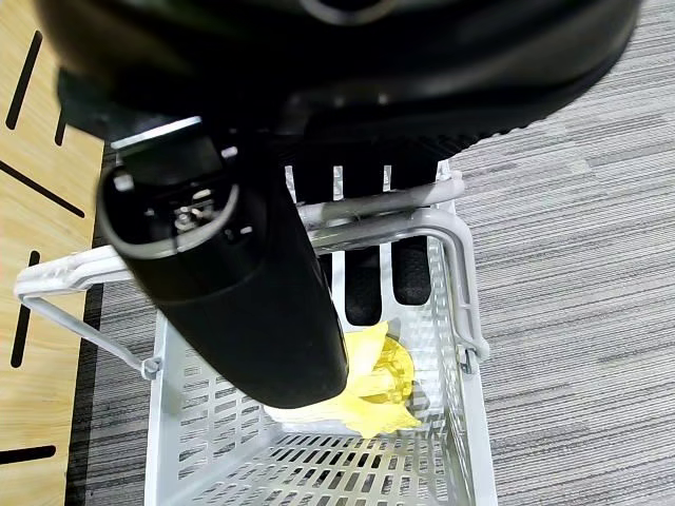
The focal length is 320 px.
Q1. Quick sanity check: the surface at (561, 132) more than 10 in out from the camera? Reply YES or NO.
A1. YES

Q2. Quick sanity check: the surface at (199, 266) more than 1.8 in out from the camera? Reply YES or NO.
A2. YES

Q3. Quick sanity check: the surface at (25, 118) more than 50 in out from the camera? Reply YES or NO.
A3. NO

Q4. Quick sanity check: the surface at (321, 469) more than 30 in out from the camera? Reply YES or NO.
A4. NO

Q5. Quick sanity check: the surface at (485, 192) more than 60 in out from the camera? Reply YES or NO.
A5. NO

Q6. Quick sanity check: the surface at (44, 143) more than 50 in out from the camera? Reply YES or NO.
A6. NO

